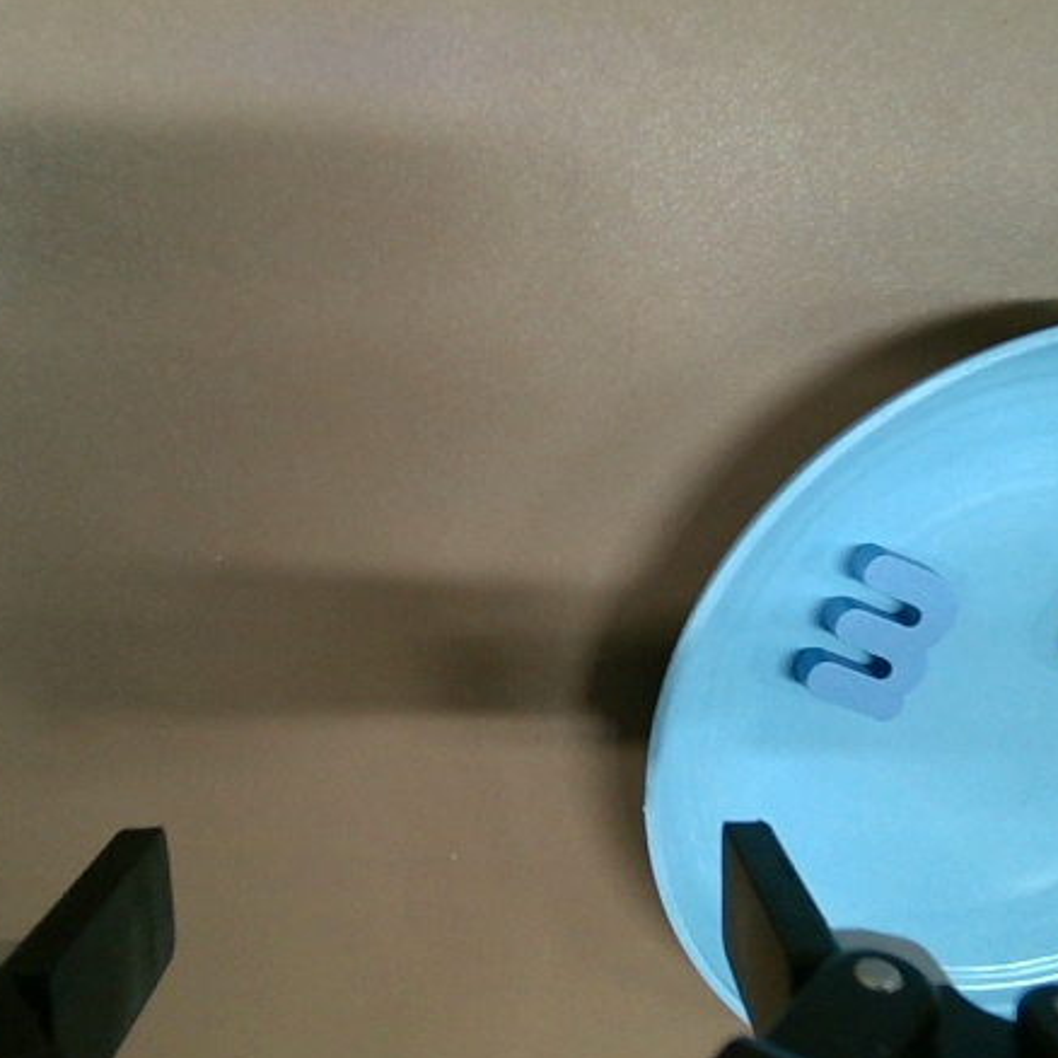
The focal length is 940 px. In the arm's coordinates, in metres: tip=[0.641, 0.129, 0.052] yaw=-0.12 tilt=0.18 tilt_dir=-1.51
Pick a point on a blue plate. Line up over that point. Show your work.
Blue plate: pixel (747, 713)
Where the gripper would land: (453, 687)
Offset right in the picture: about 0.067 m
Offset up in the picture: about -0.007 m
Picture right, in the arm's axes = (cos(yaw), sin(yaw)) = (cos(-0.12), sin(-0.12)) = (0.993, -0.120)
Picture up, in the arm's axes = (-sin(yaw), cos(yaw)) = (0.120, 0.993)
Move = offset right * picture right + offset up * picture up = 0.067 * (0.993, -0.120) + (-0.007) * (0.120, 0.993) = (0.066, -0.015) m
Goal = tip + move = (0.641, 0.129) + (0.066, -0.015) = (0.707, 0.114) m
Length of the move = sqrt(0.066^2 + (-0.015)^2) = 0.068 m
Already lined up (within 0.02 m)? 0.068 >= 0.02, so no
